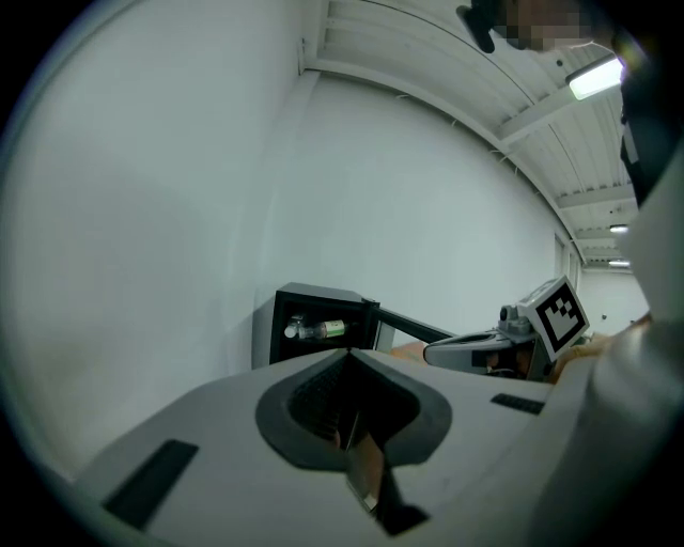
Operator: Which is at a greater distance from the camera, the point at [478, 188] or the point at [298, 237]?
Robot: the point at [478, 188]
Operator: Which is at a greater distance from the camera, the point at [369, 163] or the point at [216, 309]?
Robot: the point at [369, 163]
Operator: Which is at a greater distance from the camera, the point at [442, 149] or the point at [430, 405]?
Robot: the point at [442, 149]
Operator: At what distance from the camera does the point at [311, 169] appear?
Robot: about 0.884 metres
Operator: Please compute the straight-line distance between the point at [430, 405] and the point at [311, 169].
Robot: about 1.104 metres
